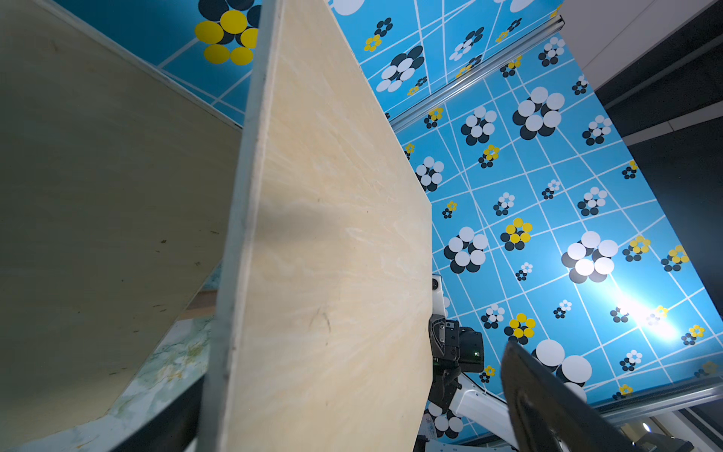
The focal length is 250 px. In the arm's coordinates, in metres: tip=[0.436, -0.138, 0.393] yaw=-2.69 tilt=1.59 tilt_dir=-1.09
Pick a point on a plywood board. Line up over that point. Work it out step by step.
Plywood board: at (320, 375)
Going straight down, the gripper lands at: (323, 378)
Gap right in the picture ≈ -0.002 m
Gap up in the picture ≈ 0.001 m
Picture right, in the arm's axes = (cos(yaw), sin(yaw)) = (cos(-2.69), sin(-2.69)) = (-0.900, -0.436)
Picture up, in the arm's axes = (-sin(yaw), cos(yaw)) = (0.436, -0.900)
Move = gap right * picture right + gap up * picture up = -0.002 * (-0.900, -0.436) + 0.001 * (0.436, -0.900) = (0.002, 0.000) m
New position = tip + move = (0.436, -0.138) + (0.002, 0.000) = (0.438, -0.138) m
Length of the move = sqrt(0.002^2 + 0.000^2) = 0.002 m
Lined up before moving (within 0.02 m)? 0.002 < 0.02, so yes
